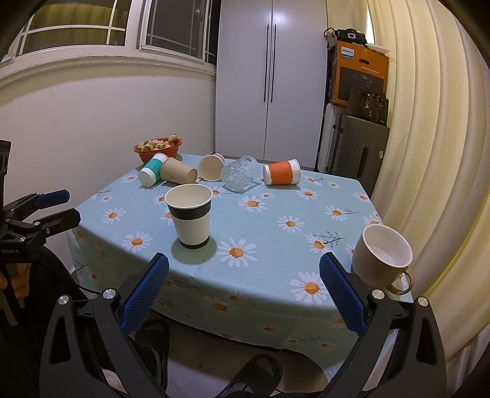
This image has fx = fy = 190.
If the rule is 'grab the orange cup at pixel (283, 173) unless it is closer to the camera than the beige mug at pixel (373, 265)', should the orange cup at pixel (283, 173) be grabbed?
a) no b) yes
b
Which way would you flick the brown paper cup at pixel (176, 171), right or left from the camera's view, to shrink its gap to the orange cup at pixel (283, 173)?
a) right b) left
a
For someone looking through this camera's viewfinder, is the beige mug at pixel (373, 265) on their right or left?
a) right b) left
a
If a lamp at the camera lit two equally pale objects, which would get less light, the beige mug at pixel (373, 265) or the brown paper cup at pixel (176, 171)?
a) the beige mug b) the brown paper cup
b
Should I advise someone starting from the beige mug at pixel (373, 265) to search to the right in the image for the brown paper cup at pixel (176, 171)?
a) yes b) no
b
